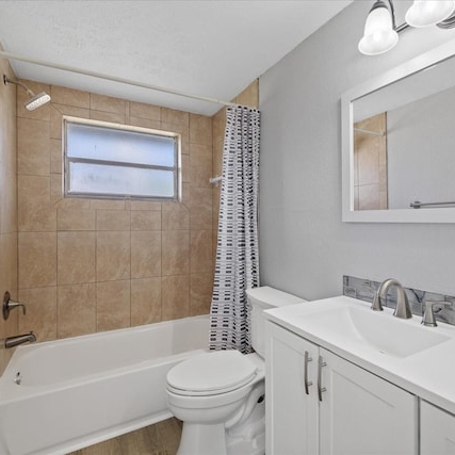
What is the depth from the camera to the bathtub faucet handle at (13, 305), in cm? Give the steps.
Edges: (7, 290), (7, 319)
Actual size parallel to the image plane: about 18.3 cm
Apparent size = 319 - 290 = 29 px
Focal length: about 290 px
Distance from the camera = focal length * actual size / apparent size = 290 * 18.3 / 29 = 183.0 cm
